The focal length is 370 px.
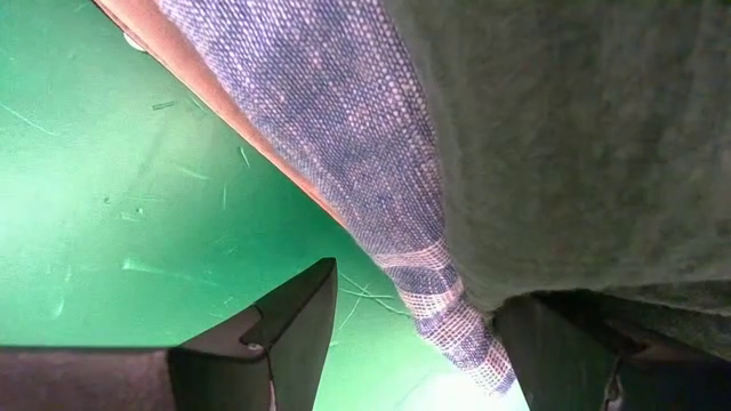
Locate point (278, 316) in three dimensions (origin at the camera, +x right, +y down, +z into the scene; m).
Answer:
(-0.017, 0.020, 0.068)

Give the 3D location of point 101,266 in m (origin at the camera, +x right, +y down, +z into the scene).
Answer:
(-0.080, 0.017, 0.110)

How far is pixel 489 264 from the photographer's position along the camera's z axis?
0.079 meters

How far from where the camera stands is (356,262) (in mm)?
125

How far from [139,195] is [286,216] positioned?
0.142 ft

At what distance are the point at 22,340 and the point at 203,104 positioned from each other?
88 millimetres

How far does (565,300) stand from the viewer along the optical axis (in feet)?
0.249

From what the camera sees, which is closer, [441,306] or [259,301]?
[259,301]

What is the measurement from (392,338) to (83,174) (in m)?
0.110

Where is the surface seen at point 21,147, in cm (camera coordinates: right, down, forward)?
(-9.4, -1.7, 9.9)

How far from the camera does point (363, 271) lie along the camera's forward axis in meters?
0.127

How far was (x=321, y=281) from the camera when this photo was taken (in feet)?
0.284

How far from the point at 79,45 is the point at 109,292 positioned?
7.1cm

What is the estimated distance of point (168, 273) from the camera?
11.4 cm

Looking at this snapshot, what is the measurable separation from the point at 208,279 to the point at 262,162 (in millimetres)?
41

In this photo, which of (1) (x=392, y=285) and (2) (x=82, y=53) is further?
(1) (x=392, y=285)

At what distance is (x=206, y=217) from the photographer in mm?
113

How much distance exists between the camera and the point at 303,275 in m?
0.089

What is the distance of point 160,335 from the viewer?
0.116 metres

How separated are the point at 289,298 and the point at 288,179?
4.9 centimetres

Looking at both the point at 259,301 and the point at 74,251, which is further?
the point at 74,251
